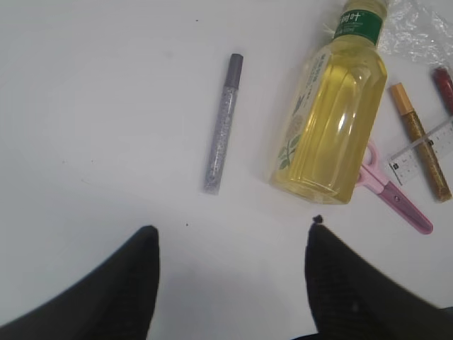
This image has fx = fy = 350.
Operator: alignment move for the bottle at pixel (x=335, y=105)?
Robot: Right by 85 mm, up by 14 mm.
Operator: how far do I still have to push forward to be even with the pink scissors at pixel (x=373, y=178)
Robot: 210 mm.
Operator: In 3D, how far are the fingertips from the silver glue pen at pixel (x=219, y=145)?
Robot: 188 mm.
Operator: how far left-right is the pink scissors at pixel (x=373, y=178) relative to the hand
Robot: Right by 137 mm.
